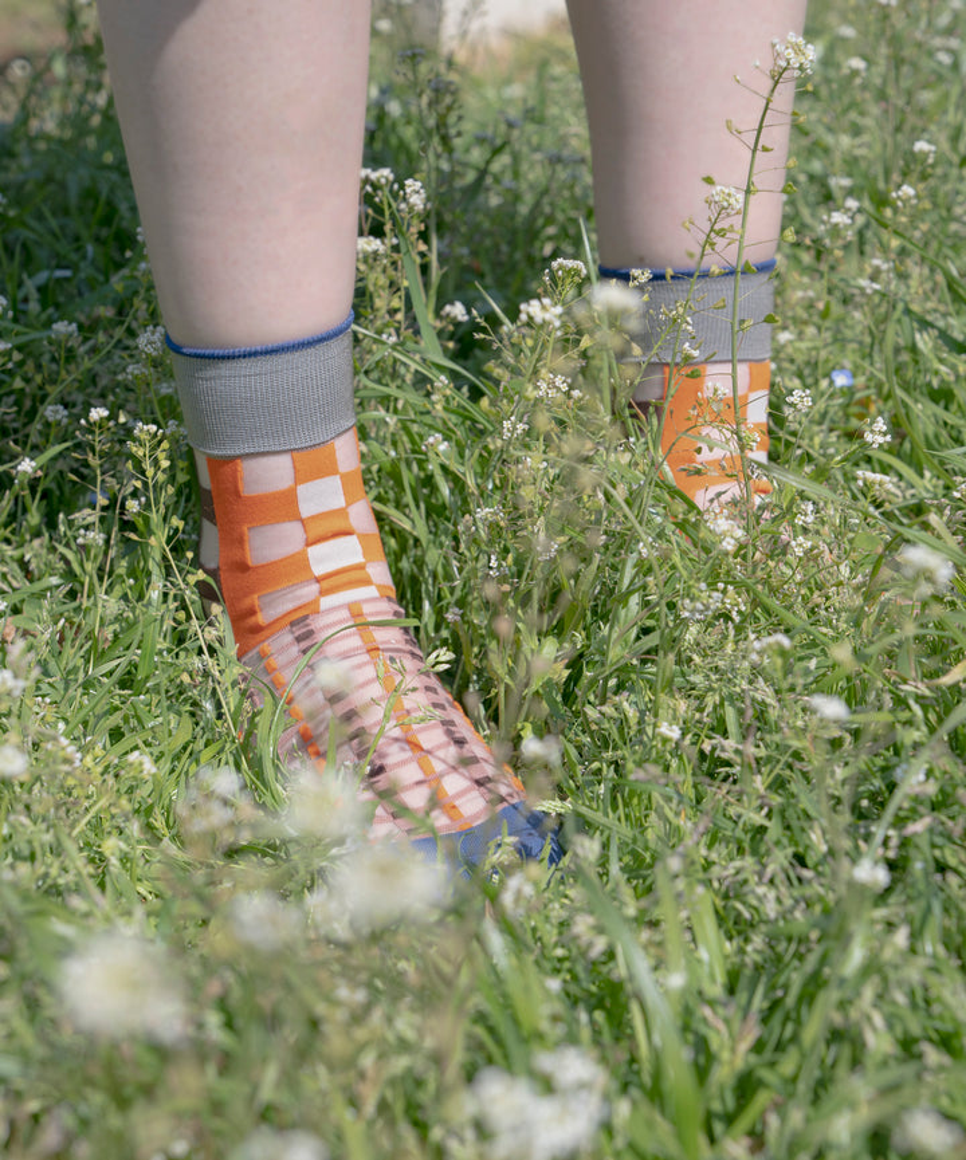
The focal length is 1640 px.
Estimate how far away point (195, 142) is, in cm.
70.7
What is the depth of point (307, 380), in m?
0.764
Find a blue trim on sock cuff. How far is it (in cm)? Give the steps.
Position in the image: (262, 349)
Edge pixels: (169, 349), (350, 327)
Size in pixels = √((350 - 169)² + (349 - 327)²) = 182 px
Actual size ≈ 8.4 cm
Depth = focal length · actual size / size in pixels = 1640 · 8.4 / 182 = 75.7 cm
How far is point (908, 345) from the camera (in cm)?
101.5
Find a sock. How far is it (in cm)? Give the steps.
Position in the image: (330, 594)
Edge pixels: (218, 353), (471, 864)
Size in pixels = √((471 - 218)² + (864 - 353)²) = 570 px
Actual size ≈ 27.0 cm
Depth = focal length · actual size / size in pixels = 1640 · 27.0 / 570 = 77.7 cm
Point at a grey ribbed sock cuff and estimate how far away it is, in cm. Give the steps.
Position in the image: (267, 394)
Edge pixels: (181, 407), (352, 382)
Size in pixels = √((352 - 181)² + (407 - 382)²) = 173 px
Actual size ≈ 8.0 cm
Depth = focal length · actual size / size in pixels = 1640 · 8.0 / 173 = 75.8 cm
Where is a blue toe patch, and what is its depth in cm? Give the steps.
Position in the image: (497, 829)
Edge pixels: (413, 848), (554, 830)
Size in pixels = √((554 - 413)² + (848 - 830)²) = 142 px
Actual size ≈ 6.2 cm
Depth = focal length · actual size / size in pixels = 1640 · 6.2 / 142 = 71.6 cm
